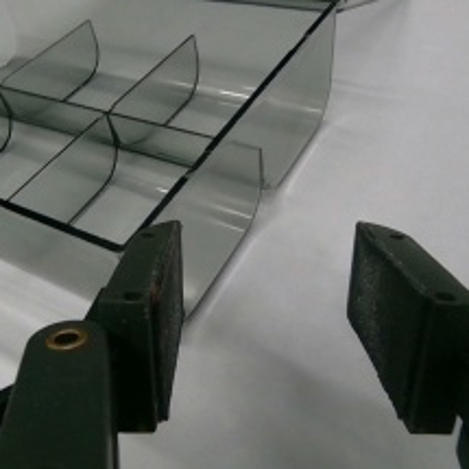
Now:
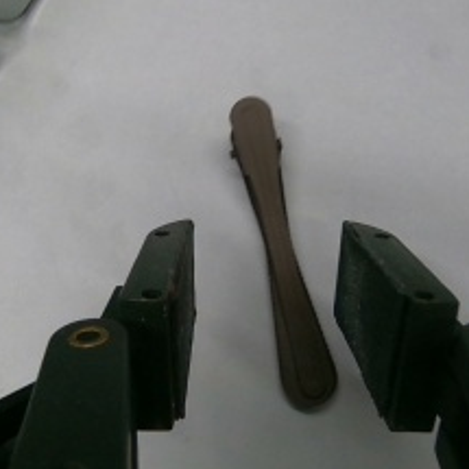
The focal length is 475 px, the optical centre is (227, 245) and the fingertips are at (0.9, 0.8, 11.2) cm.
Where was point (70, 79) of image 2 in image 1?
[333, 250]
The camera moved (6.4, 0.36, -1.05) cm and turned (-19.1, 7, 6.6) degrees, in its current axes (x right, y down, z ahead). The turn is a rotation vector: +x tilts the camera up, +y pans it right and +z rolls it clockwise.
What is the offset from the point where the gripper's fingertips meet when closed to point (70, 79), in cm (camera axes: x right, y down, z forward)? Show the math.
In image 1: (333, 250)
Lens distortion: small
Without the rotation = (333, 250) rotated by (19.1, -7, -6.6) degrees = (268, 78)
Parallax in x = 268 - 70 = 198 px
Pixels from centre = 268 - 227 = 41 px
Depth = (focal length · move right - pixels from centre · move ahead) / parallax = (475 · 6.4 - 41 · (-1.05)) / 198 = (3040 - (-43.05)) / 198 = 3083.05 / 198 = 15.6 cm
Right of the camera = (x - centre x) · depth / focal length = (70 - 227) · 15.6 / 475 = -5.2 cm
Down from the camera = (y - centre y) · depth / focal length = (79 - 245) · 15.6 / 475 = -5.5 cm
Offset = (right, down, depth) - fingertips = (-5.2, -5.5, 15.6) - (0.9, 0.8, 11.2) = (-6.1, -6.3, 4.4) cm
Between the fingers? no
